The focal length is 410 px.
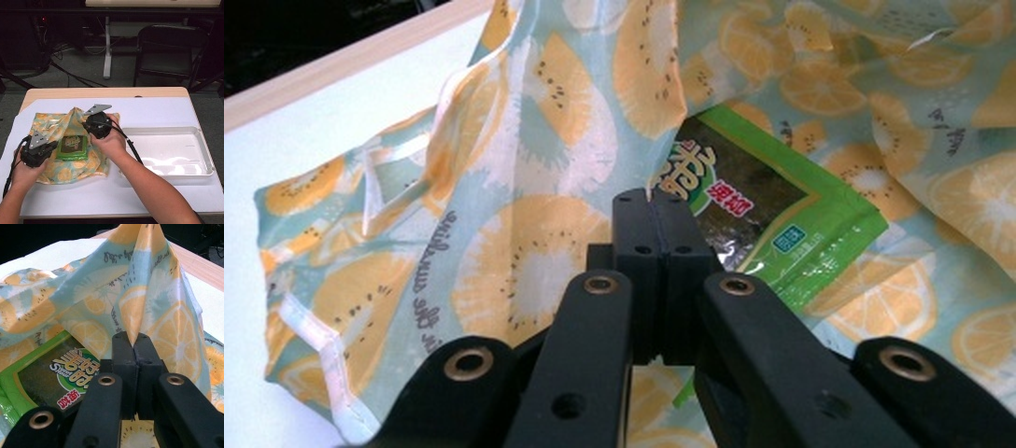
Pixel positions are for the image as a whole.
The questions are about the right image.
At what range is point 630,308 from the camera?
6.9 centimetres

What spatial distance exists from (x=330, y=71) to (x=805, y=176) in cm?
38.4

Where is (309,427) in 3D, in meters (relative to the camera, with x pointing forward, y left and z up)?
(0.162, 0.125, -0.081)

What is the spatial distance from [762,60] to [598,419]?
0.198 metres

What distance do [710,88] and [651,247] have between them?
0.143m

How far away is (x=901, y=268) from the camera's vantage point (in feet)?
0.523

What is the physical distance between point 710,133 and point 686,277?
0.130 m

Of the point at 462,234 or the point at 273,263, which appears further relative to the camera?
the point at 273,263

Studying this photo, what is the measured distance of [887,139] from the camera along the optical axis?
171mm

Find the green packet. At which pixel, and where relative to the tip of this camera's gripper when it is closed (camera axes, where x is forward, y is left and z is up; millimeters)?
(757, 219), offset (55, -47, 4)

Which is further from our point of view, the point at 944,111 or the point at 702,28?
the point at 702,28

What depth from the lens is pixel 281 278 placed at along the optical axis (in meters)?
0.192

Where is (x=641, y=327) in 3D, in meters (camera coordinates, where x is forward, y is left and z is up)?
(0.085, -0.004, -0.022)

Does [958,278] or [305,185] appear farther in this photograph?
[305,185]

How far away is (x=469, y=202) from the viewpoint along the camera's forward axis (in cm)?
9.3

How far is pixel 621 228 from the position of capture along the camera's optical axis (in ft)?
0.308

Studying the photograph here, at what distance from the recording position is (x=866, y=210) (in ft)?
0.534

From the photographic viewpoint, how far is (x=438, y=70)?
29.1 cm
